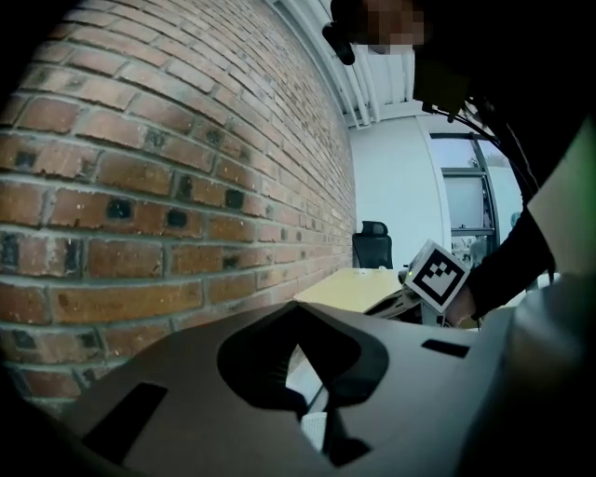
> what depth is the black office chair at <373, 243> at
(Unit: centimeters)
142.0 cm.
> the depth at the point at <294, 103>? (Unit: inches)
18.6 in.
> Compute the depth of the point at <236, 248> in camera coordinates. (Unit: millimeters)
271 mm.
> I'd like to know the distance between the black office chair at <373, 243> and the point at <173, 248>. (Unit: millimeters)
1625 mm.
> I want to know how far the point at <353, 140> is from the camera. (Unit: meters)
1.806 m.
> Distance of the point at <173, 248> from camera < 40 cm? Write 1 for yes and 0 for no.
1
